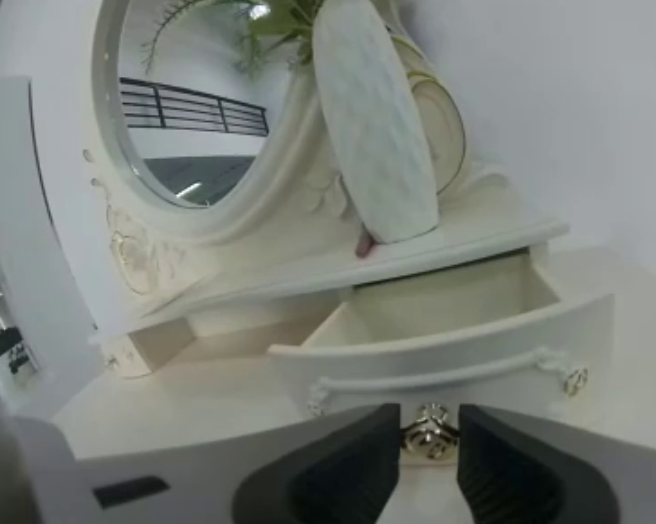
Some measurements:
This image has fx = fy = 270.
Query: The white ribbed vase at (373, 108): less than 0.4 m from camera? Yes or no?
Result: yes
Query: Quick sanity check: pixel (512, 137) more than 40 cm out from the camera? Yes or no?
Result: no
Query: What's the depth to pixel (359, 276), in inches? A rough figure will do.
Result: 7 in
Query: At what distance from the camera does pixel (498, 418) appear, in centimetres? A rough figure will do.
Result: 7 cm
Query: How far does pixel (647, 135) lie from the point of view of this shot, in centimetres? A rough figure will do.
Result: 15 cm
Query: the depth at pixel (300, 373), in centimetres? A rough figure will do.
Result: 14 cm
